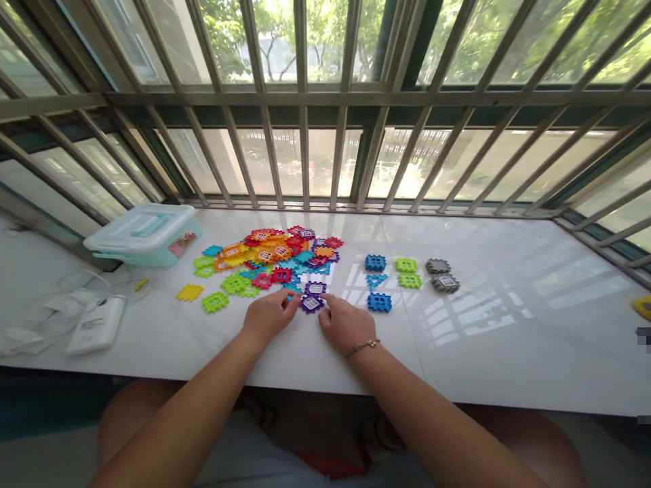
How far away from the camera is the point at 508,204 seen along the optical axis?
31.08 inches

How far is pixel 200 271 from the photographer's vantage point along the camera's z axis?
55.2 cm

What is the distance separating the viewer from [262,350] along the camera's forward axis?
0.357 m

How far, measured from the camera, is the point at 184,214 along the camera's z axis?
0.570 meters

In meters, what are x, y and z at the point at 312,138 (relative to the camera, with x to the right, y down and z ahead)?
(-0.331, -3.559, 5.444)

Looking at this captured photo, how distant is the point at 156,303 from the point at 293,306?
1.126 ft

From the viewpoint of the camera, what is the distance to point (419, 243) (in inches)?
39.02

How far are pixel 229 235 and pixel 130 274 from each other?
1.104ft

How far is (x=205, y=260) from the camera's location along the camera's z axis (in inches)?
22.88

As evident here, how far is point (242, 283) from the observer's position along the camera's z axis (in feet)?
1.711

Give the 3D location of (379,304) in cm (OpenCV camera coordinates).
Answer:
(12.4, 18.5, 48.8)

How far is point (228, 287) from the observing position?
513 millimetres

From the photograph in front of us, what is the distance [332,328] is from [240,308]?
8.69 inches

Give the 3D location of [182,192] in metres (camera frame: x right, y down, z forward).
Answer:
(-0.573, -0.272, 0.813)

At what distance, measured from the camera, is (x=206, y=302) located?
47.4 cm

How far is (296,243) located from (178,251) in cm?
34.2

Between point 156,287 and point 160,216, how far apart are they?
254 millimetres
